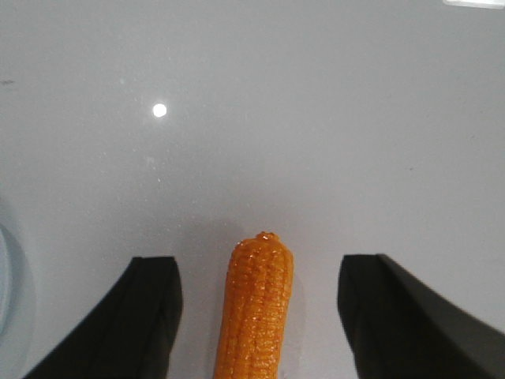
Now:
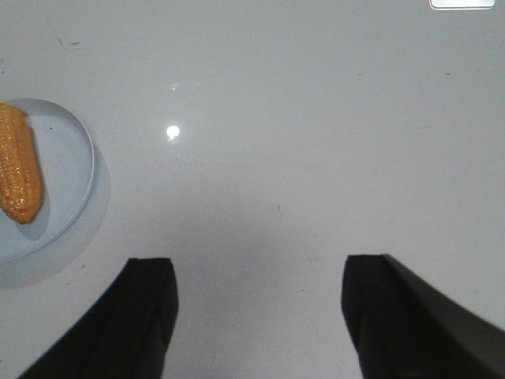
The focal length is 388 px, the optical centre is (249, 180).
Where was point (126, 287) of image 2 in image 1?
on the gripper
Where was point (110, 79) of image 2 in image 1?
[53, 143]
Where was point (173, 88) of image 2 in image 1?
[143, 166]
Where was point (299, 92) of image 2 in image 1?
[321, 189]
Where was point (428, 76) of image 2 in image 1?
[501, 181]
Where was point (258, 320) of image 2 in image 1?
out of view
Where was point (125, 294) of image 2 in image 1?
on the gripper
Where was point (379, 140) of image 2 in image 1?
[432, 276]
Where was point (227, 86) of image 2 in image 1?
[220, 169]
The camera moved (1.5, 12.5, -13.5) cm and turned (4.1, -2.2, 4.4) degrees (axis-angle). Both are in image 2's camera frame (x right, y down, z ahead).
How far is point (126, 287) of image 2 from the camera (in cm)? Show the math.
Match in image 1: it moves with the camera, so can't triangulate
Depth by eye ≈ 9.8 cm
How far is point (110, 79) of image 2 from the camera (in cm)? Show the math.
Match in image 1: (53, 143)
Lens distortion: small
With the camera's turn undone = (53, 143) rotated by (-4.1, 2.2, -4.4) degrees = (71, 186)
Shift in y = 186 - 79 = 107 px
Pixels from centre = 186 - 180 = 6 px
Depth = (focal length * move down - pixels from centre * move ahead) / shift = (388 * 12.5 - 6 * (-13.5)) / 107 = (4850 - (-81)) / 107 = 4931 / 107 = 46.1 cm
